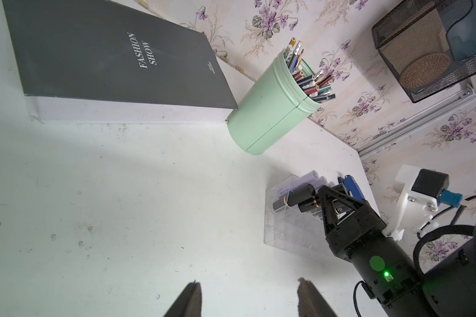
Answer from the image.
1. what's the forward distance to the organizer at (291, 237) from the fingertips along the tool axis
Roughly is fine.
approx. 23 cm
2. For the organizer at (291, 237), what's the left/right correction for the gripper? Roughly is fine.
right by 8 cm
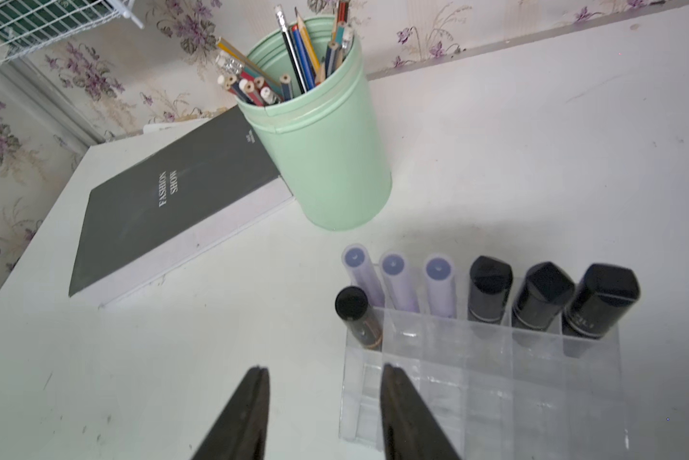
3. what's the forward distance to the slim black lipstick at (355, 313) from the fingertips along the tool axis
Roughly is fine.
approx. 8 cm
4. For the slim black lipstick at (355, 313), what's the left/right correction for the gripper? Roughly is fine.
right by 2 cm
